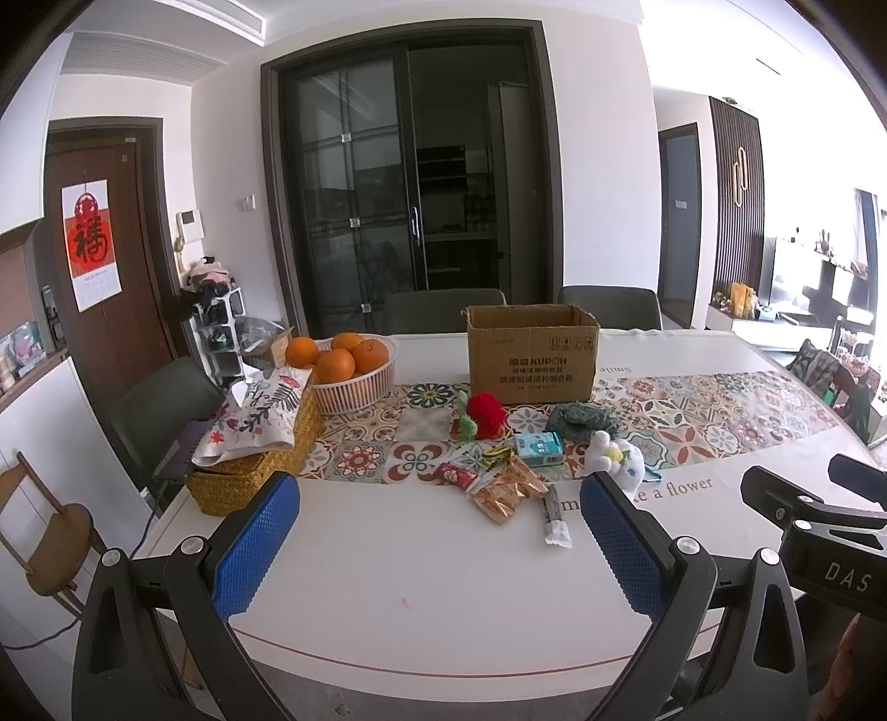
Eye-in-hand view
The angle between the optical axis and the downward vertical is 64 degrees.
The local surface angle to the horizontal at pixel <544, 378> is 90 degrees.
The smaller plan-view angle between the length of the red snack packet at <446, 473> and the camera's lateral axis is 31 degrees.
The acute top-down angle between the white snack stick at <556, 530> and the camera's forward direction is 2 degrees.
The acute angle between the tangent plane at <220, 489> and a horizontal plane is 87 degrees.
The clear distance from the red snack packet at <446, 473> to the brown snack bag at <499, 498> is 1 inch.
